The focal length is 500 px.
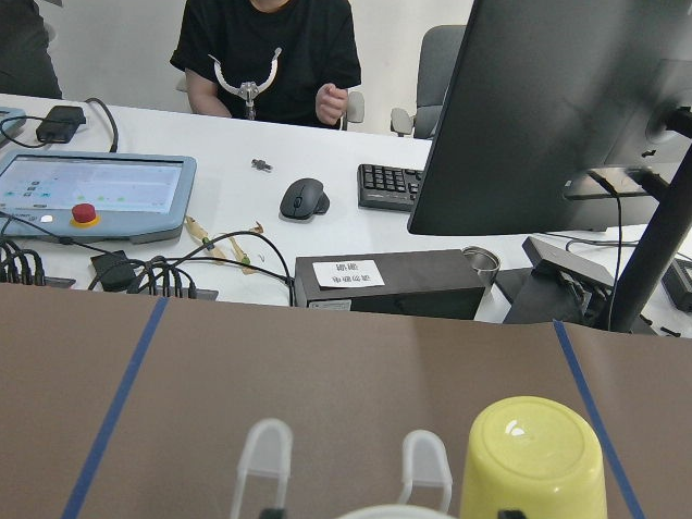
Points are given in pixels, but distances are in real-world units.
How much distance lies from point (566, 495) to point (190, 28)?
145.2 centimetres

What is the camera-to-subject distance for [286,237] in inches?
30.33

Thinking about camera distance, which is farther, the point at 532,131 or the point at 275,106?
the point at 275,106

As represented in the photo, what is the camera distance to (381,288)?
59.6cm

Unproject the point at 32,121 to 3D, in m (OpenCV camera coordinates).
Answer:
(-0.596, -0.263, 0.954)

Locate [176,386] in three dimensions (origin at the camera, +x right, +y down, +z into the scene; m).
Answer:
(-0.138, 0.104, 0.412)

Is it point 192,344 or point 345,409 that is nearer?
point 345,409

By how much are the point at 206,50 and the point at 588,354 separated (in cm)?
126.4

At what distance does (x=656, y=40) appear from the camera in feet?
1.55

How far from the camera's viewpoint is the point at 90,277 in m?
0.65

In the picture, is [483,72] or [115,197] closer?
[483,72]

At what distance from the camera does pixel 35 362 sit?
41.4 centimetres

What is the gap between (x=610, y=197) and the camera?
0.61 meters

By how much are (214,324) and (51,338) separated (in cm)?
13.6

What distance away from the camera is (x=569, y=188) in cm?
57.6

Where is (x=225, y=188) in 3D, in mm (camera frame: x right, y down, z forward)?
(-205, -121, 858)

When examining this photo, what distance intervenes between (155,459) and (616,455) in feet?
1.19

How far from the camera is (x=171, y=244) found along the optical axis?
0.72m

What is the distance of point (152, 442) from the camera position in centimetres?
37.1

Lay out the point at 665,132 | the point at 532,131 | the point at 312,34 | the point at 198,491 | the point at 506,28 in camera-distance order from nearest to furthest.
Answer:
the point at 198,491, the point at 506,28, the point at 532,131, the point at 665,132, the point at 312,34

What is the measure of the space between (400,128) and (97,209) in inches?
38.42

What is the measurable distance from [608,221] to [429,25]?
177.5 cm

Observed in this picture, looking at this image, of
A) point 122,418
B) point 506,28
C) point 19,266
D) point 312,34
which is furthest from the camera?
point 312,34
